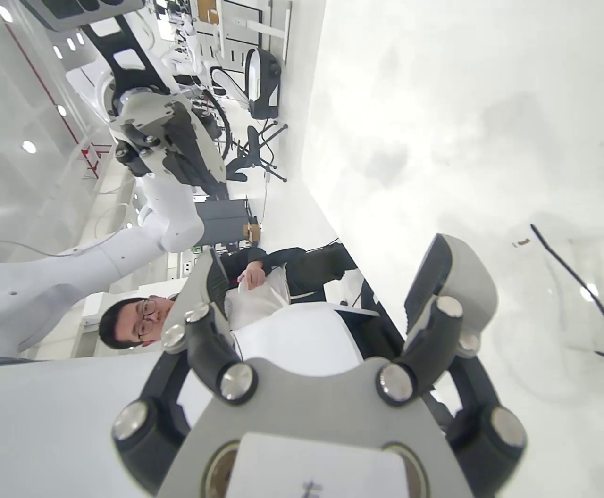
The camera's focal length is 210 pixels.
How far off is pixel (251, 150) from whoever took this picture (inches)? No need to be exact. 103 inches
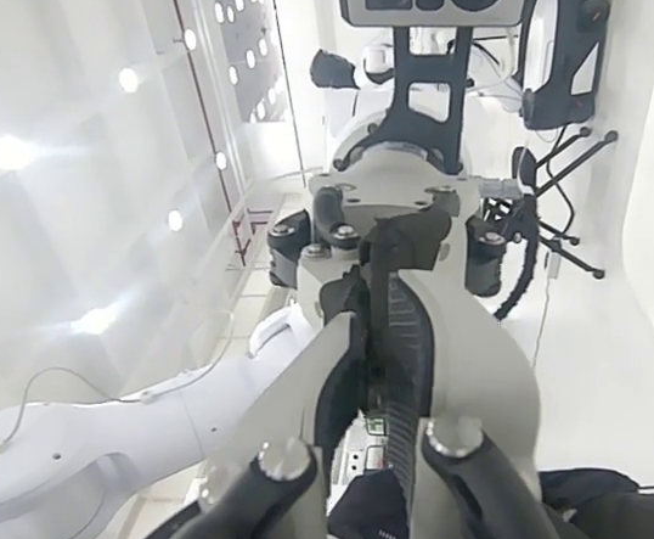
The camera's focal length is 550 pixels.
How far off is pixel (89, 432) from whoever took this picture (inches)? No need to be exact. 20 inches
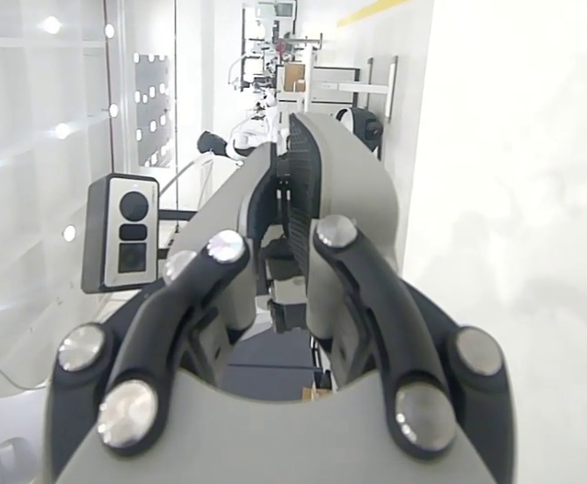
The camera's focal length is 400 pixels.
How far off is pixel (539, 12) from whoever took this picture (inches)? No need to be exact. 11 inches
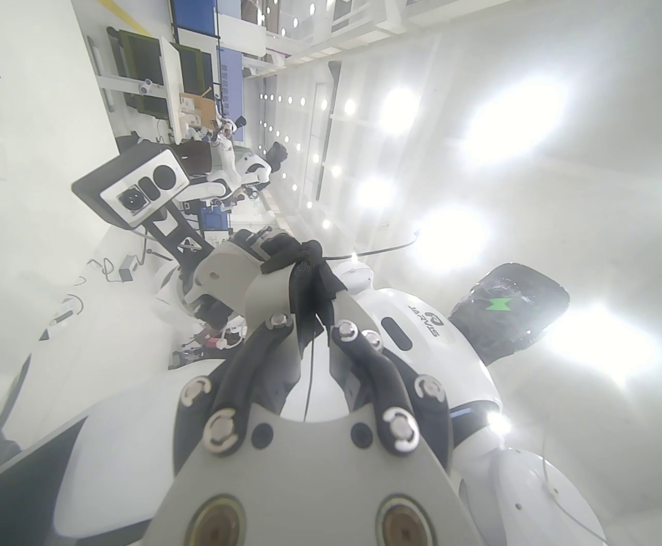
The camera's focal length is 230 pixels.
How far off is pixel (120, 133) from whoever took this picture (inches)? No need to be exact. 86 inches
